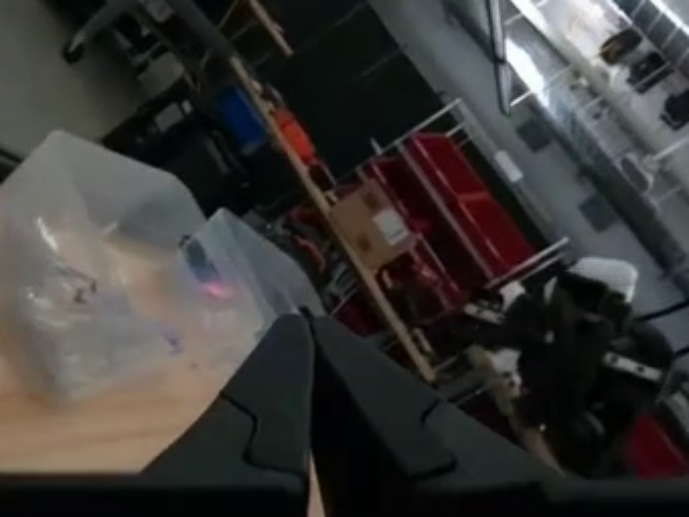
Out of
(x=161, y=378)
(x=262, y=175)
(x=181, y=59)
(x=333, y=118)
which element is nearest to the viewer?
(x=161, y=378)

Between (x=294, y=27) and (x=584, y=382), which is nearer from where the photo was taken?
(x=584, y=382)

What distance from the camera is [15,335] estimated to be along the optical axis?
0.332m

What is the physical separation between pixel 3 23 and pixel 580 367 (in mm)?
3146

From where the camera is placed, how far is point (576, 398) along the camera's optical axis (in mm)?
586

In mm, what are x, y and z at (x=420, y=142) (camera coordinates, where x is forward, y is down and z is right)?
(4701, -815, 514)

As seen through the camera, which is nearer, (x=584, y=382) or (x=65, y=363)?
(x=65, y=363)

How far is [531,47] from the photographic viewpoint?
4.956 metres

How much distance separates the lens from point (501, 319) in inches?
25.59

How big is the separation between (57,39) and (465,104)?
116.53 inches

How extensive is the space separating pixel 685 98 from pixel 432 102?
162.8 centimetres

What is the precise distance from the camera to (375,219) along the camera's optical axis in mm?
2973

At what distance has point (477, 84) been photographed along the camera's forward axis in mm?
5026

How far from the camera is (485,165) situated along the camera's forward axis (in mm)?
4928

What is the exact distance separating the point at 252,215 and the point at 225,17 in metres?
1.452

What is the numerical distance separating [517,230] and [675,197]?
3.677 ft

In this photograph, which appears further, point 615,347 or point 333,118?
point 333,118

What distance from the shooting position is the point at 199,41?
3.865 m

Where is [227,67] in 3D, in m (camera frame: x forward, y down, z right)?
(3.428, -1.020, -0.628)

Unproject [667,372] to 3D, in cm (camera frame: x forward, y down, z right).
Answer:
(59.2, 9.4, 26.6)

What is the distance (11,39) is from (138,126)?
711 millimetres

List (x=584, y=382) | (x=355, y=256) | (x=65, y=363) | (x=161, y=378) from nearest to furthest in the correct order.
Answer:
(x=65, y=363), (x=161, y=378), (x=584, y=382), (x=355, y=256)

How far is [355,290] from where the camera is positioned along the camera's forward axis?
10.656 feet
